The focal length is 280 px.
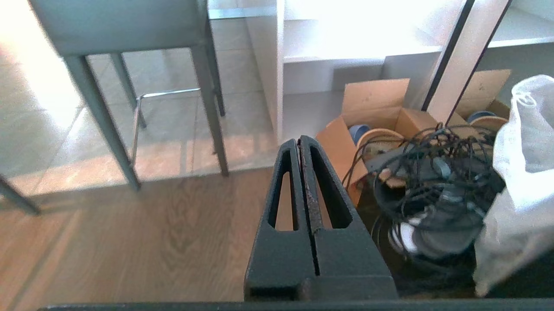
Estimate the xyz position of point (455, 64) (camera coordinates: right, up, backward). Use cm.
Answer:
(57.3, 30.5, -89.6)

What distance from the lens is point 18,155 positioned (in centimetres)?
118.8

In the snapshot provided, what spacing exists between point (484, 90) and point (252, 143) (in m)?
0.949

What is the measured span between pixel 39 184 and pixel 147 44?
0.802 meters

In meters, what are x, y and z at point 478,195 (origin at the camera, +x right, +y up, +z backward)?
(0.443, -0.083, -0.613)

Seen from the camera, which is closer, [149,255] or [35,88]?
[149,255]

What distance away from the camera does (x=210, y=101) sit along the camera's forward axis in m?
0.877

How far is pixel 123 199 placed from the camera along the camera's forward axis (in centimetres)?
103.3

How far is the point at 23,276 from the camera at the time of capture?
2.731ft

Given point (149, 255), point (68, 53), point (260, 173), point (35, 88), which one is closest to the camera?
point (68, 53)

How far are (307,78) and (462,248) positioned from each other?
36.60 inches

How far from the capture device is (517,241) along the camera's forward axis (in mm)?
560

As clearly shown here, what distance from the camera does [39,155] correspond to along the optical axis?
1.194m

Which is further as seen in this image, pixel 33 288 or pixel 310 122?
pixel 310 122

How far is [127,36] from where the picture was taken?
0.700 metres

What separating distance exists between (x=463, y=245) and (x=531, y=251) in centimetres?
11.8

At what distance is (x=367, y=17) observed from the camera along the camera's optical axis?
1.083 m

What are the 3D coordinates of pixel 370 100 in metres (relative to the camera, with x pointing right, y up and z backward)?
(0.330, 0.209, -1.003)

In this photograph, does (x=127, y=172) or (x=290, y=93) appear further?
(x=290, y=93)

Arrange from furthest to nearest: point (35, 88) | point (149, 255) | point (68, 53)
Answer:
point (35, 88) > point (149, 255) > point (68, 53)

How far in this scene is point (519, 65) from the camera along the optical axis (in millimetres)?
1073

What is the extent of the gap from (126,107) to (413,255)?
146.2cm

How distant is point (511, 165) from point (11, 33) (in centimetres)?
315.0
